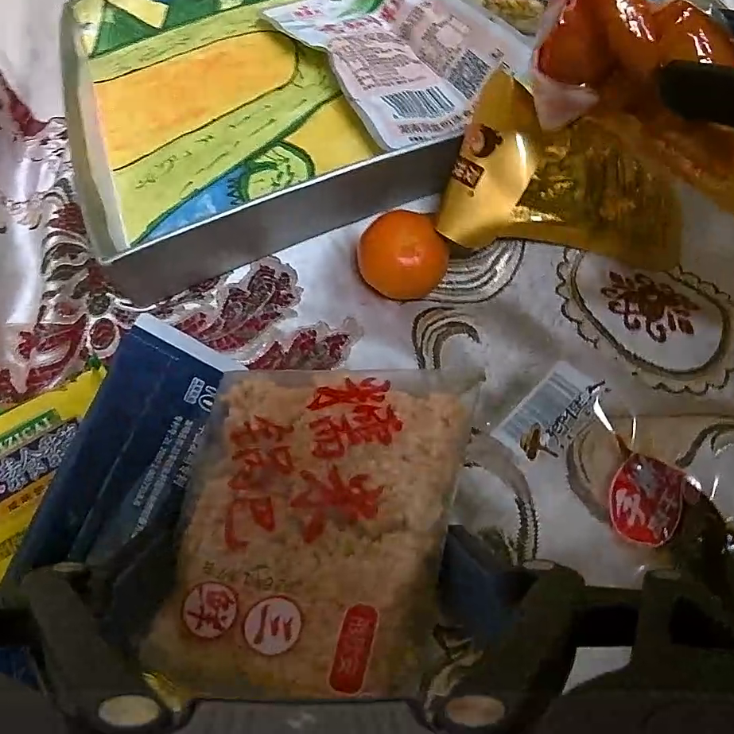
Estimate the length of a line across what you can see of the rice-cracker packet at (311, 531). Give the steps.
Physical size ≈ 6.5 cm
Opposite edges: (186, 507), (438, 557)
Size in pixels = √((438 − 186)² + (557 − 507)²) = 257 px
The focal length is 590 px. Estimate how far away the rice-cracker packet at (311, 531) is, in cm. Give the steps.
Distance from the camera = focal length × physical size ÷ size in pixels = 590 × 6.5 ÷ 257 = 14.9 cm
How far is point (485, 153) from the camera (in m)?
0.190
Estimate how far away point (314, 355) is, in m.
0.208
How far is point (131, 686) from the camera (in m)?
0.065
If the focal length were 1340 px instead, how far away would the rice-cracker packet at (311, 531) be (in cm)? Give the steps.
Distance from the camera = focal length × physical size ÷ size in pixels = 1340 × 6.5 ÷ 257 = 33.9 cm
